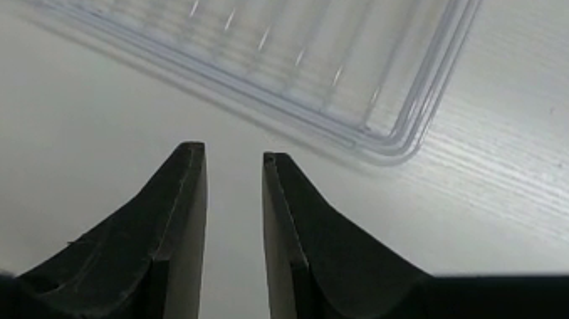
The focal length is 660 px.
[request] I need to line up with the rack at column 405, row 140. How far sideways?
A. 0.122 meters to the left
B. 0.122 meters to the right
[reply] B. 0.122 meters to the right
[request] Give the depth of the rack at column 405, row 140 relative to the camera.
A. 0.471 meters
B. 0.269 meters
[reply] A. 0.471 meters
